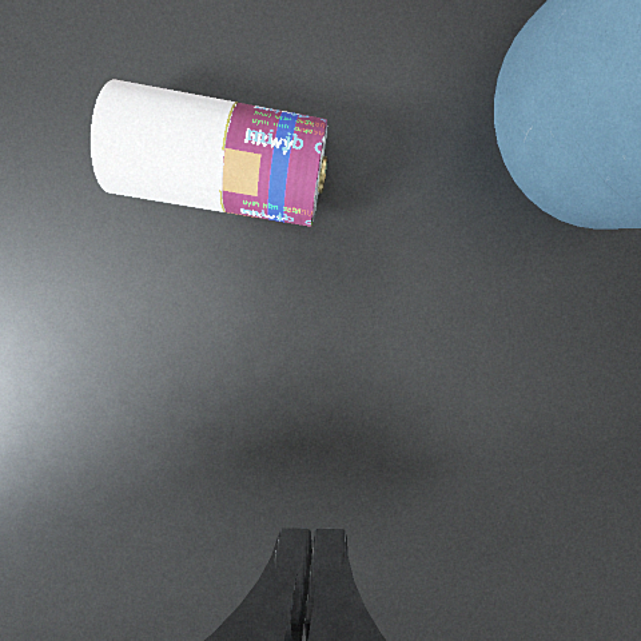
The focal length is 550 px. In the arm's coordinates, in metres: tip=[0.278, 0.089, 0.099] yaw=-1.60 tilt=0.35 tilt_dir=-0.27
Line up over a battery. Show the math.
Battery: at (208, 152)
Spot straight below the gripper: (315, 491)
Error right in the image ~ -0.022 m
Error up in the image ~ 0.092 m
Image right, in the arm's axes = (cos(yaw), sin(yaw)) = (cos(-1.60), sin(-1.60)) = (-0.029, -1.000)
Image up, in the arm's axes = (-sin(yaw), cos(yaw)) = (1.000, -0.029)
Move = error right * image right + error up * image up = -0.022 * (-0.029, -1.000) + 0.092 * (1.000, -0.029) = (0.093, 0.019) m
Goal = tip + move = (0.278, 0.089) + (0.093, 0.019) = (0.371, 0.108) m
Length of the move = sqrt(0.093**2 + 0.019**2) = 0.095 m
Already lined up (within 0.02 m)? 0.095 >= 0.02, so no
